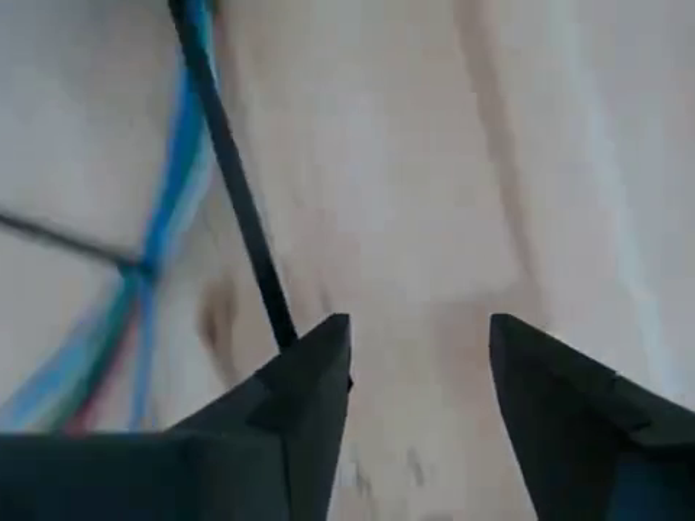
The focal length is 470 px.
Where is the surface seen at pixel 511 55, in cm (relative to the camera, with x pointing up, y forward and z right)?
(8.3, 18.4, 6.6)

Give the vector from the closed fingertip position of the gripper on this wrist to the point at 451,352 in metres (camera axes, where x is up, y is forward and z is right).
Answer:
(-0.015, 0.064, 0.019)

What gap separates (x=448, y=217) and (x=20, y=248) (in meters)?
0.16

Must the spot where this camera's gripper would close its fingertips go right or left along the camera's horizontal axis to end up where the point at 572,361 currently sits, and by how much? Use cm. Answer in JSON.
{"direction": "right", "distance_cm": 1.9}

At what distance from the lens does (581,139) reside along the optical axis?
179 mm

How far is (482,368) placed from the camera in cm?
17.1

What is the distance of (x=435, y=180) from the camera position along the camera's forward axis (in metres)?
0.18

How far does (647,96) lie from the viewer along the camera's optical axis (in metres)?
0.18

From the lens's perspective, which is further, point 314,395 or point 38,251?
point 38,251

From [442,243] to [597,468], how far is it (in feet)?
0.39

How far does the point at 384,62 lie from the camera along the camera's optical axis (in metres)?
0.18

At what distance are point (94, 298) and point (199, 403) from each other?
0.05 metres

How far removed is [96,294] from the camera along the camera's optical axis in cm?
17.6

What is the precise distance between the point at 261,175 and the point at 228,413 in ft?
0.42

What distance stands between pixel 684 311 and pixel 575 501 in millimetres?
142

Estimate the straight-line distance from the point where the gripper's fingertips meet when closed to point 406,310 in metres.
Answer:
0.07

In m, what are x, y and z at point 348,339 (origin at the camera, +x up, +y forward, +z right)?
(-0.016, 0.095, 0.000)

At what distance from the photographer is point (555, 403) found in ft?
0.24

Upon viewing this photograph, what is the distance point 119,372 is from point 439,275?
0.395 feet

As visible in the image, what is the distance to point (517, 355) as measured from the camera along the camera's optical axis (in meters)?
0.09

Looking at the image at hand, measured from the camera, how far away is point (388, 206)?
0.18 m

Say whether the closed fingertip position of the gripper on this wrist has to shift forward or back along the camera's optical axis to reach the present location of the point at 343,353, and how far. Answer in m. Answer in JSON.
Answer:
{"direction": "back", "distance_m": 0.023}

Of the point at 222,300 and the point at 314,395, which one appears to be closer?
the point at 314,395

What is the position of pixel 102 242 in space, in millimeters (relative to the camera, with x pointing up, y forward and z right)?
(7, 178, -89)
